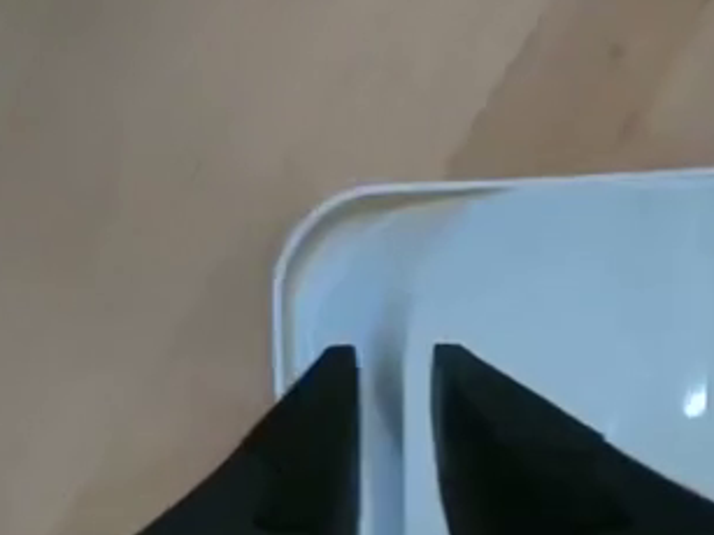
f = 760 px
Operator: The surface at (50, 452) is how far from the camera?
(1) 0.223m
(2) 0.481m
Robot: (1) 0.223m
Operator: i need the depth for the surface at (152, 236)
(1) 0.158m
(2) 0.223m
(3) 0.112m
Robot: (2) 0.223m
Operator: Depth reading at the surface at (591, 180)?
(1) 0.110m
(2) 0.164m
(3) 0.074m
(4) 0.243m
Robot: (4) 0.243m
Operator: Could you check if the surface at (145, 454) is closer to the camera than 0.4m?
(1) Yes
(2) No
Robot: (1) Yes
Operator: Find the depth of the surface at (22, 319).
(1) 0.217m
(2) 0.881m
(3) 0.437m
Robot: (1) 0.217m
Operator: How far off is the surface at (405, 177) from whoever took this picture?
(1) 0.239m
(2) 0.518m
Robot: (1) 0.239m
